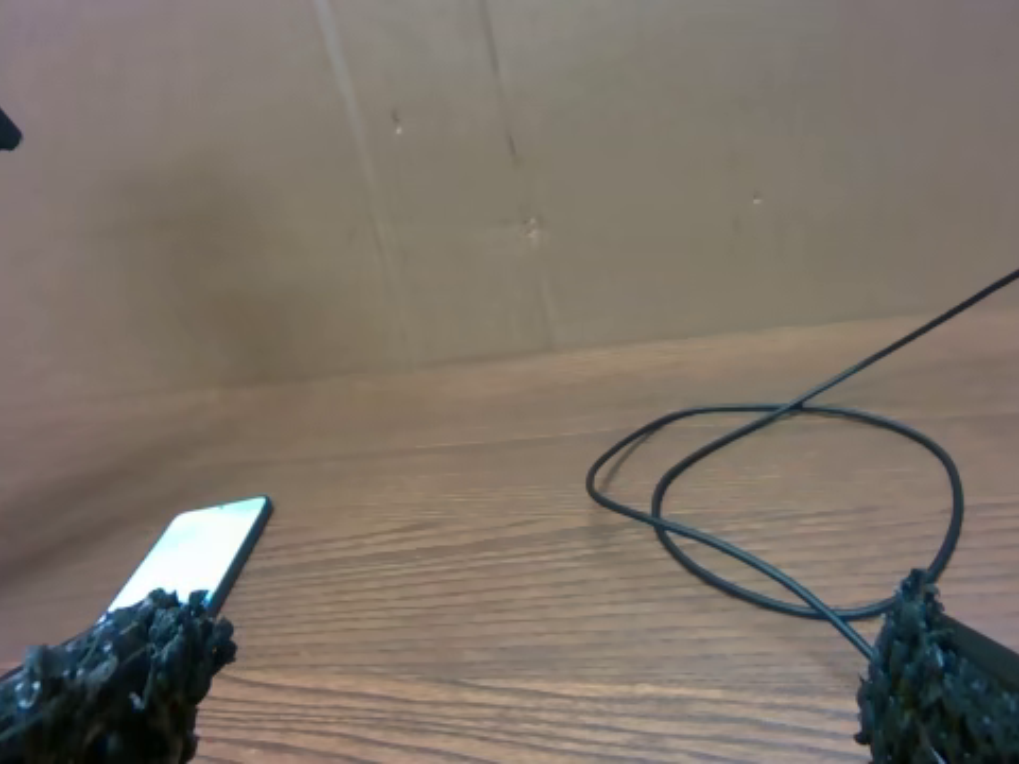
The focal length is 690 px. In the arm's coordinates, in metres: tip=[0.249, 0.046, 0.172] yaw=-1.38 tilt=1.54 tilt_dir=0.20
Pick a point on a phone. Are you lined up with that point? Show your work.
Phone: pixel (196, 559)
Going straight down, the gripper lands: below the picture
Offset right in the picture ≈ -0.272 m
Offset up in the picture ≈ 0.278 m
Picture right, in the arm's axes = (cos(yaw), sin(yaw)) = (cos(-1.38), sin(-1.38)) = (0.190, -0.982)
Picture up, in the arm's axes = (-sin(yaw), cos(yaw)) = (0.982, 0.190)
Move = offset right * picture right + offset up * picture up = -0.272 * (0.190, -0.982) + 0.278 * (0.982, 0.190) = (0.221, 0.320) m
Goal = tip + move = (0.249, 0.046) + (0.221, 0.320) = (0.470, 0.366) m
Distance to move = sqrt(0.221^2 + 0.320^2) = 0.389 m
Lined up (within 0.02 m)? 0.389 >= 0.02, so no
